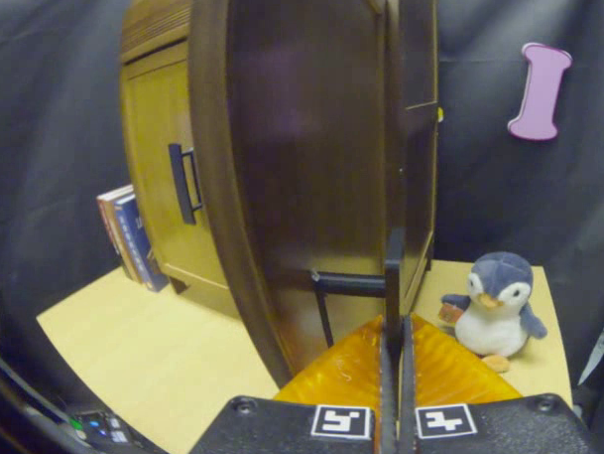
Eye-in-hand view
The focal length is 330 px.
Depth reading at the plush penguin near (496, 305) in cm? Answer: Looks like 36.7 centimeters.
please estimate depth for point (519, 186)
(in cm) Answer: Roughly 70.0 centimeters from the viewpoint.
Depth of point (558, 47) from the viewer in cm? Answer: Depth: 48.2 centimeters.
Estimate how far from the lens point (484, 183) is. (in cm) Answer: Around 74.4 centimeters.
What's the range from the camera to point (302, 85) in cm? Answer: Maybe 12.4 centimeters.
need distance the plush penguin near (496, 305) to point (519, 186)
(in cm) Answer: I'd say 52.5 centimeters.
